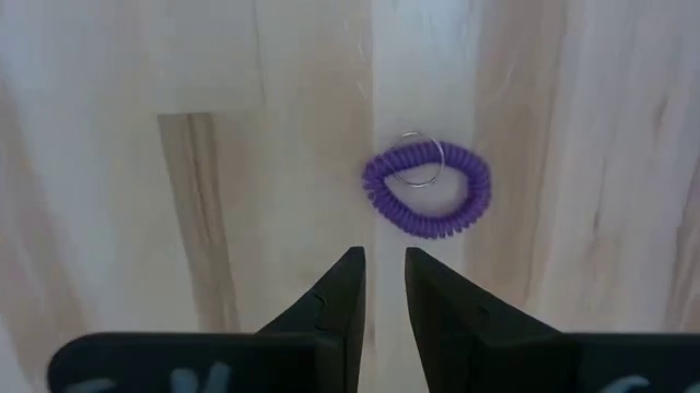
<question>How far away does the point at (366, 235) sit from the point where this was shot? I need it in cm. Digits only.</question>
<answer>16.4</answer>
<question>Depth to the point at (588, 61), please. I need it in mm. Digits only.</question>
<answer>147</answer>
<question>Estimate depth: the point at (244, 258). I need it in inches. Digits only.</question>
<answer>6.4</answer>
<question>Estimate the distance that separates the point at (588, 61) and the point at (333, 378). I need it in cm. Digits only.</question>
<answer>16.4</answer>
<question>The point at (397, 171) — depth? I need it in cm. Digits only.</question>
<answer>15.5</answer>
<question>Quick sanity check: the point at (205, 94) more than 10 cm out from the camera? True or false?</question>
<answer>True.</answer>
